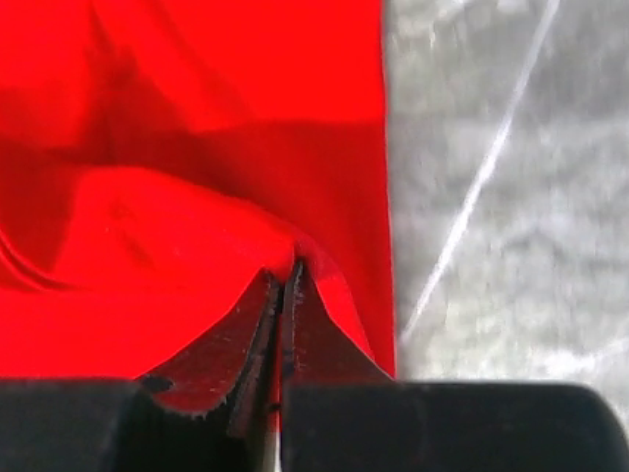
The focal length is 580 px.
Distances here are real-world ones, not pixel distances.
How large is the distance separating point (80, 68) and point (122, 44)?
0.018 meters

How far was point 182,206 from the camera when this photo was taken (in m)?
0.198

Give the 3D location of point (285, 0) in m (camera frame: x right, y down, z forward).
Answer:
(-0.009, -0.073, 0.175)

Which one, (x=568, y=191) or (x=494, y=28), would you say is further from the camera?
(x=568, y=191)

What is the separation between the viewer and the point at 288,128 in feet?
0.627

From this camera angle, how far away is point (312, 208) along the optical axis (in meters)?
0.202

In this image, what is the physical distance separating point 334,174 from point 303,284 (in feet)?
0.260

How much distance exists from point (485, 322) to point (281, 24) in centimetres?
13.8

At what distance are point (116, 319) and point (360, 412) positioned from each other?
22.4 centimetres

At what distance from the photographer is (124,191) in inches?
8.04

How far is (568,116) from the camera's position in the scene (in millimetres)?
185

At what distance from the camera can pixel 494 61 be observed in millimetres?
180

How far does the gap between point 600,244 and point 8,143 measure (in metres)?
0.220

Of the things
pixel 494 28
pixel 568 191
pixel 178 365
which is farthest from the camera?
pixel 568 191

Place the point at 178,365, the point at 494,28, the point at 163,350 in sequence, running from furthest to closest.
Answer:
1. the point at 163,350
2. the point at 494,28
3. the point at 178,365

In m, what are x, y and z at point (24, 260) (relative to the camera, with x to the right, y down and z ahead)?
(-0.108, 0.009, 0.214)

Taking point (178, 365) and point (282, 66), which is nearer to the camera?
point (178, 365)

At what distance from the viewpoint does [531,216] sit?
0.205 meters

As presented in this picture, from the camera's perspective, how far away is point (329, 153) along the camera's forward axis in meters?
0.195

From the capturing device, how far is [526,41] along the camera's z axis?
6.91 inches

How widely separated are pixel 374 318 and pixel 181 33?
0.126 meters

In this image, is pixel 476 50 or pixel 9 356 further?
pixel 9 356

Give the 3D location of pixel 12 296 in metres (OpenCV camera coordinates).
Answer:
(-0.123, 0.024, 0.233)
